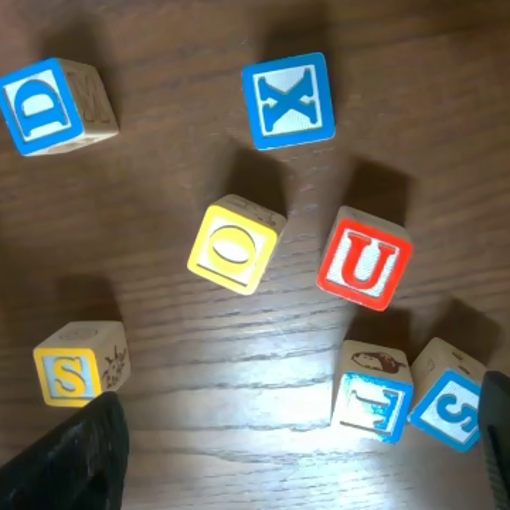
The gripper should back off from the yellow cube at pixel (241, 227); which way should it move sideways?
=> Right.
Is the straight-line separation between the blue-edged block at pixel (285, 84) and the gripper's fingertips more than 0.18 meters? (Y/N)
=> N.
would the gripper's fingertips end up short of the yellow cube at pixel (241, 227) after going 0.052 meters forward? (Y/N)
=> Y.
